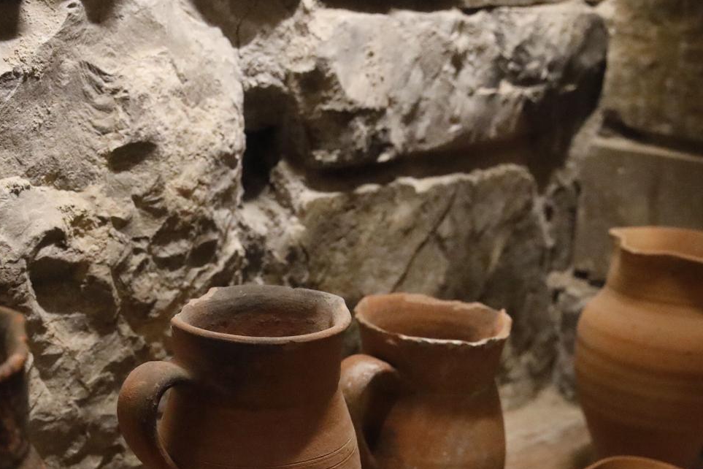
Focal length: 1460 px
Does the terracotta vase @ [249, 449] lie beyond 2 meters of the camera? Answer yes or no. no
